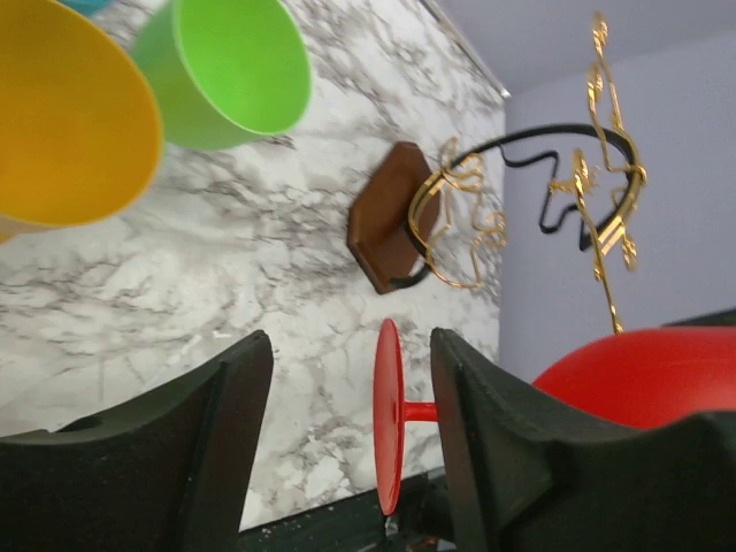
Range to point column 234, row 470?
10.7 centimetres
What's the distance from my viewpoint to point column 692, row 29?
76.2 centimetres
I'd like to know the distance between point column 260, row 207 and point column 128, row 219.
12.7 centimetres
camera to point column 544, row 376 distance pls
19.3 centimetres
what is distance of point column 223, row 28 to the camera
25.5 centimetres
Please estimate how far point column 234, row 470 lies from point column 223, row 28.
24.7 centimetres
